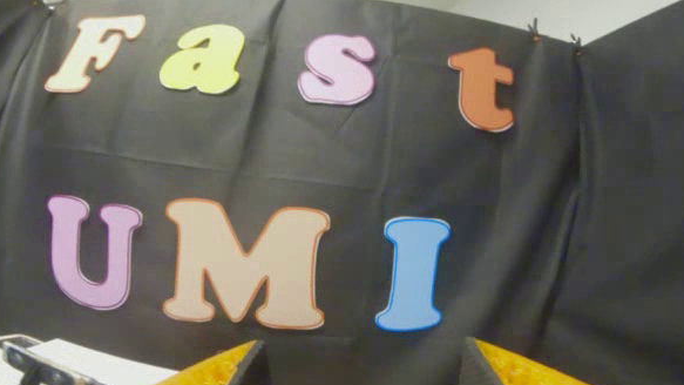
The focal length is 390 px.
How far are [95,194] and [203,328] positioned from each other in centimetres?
43.8

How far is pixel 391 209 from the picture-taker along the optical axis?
34.00 inches

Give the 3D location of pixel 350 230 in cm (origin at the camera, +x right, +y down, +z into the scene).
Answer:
(1.8, 9.8, 84.1)

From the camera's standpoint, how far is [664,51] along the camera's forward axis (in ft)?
2.073

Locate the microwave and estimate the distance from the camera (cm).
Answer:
[128,373], 51.8 cm

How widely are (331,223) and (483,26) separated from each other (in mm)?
844

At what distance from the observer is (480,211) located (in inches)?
35.33

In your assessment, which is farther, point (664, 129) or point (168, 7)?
point (168, 7)

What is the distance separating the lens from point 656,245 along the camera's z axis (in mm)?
595

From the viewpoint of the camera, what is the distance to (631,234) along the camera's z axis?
674mm

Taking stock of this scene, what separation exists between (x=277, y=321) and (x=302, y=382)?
7.08 inches

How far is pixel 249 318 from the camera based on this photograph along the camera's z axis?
772mm

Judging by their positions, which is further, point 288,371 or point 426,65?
point 426,65

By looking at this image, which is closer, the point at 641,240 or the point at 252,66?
the point at 641,240

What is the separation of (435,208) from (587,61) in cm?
75.1

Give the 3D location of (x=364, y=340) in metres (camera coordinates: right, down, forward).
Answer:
(0.047, 0.387, 0.800)

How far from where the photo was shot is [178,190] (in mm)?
805

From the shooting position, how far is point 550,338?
80.2 cm
